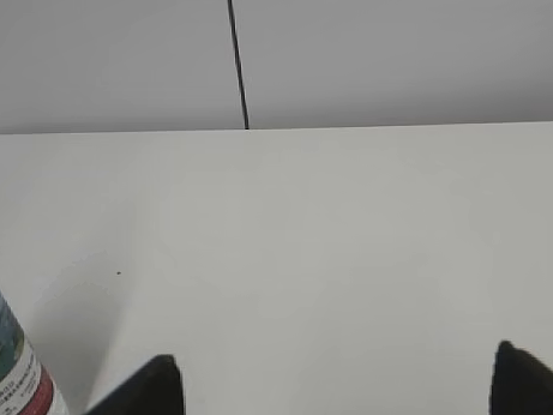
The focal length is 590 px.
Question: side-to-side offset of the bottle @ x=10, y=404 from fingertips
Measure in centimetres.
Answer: From here, 15.8 centimetres left.

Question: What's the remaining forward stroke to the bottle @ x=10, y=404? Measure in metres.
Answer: It's 0.142 metres.

